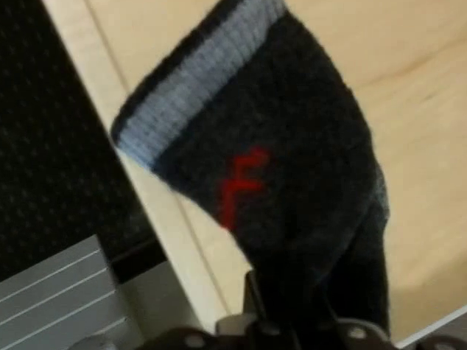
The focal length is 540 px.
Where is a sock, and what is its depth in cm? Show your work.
Location: (241, 123)
Opposite edges: (234, 236), (358, 105)
Size in the image = √((358 − 234)² + (236 − 105)²) = 180 px
True size ≈ 4.4 cm
Distance from the camera = focal length × true size / size in the image = 540 × 4.4 / 180 = 13.2 cm
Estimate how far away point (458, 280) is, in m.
0.39
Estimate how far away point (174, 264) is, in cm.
33.8
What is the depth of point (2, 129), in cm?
94.5
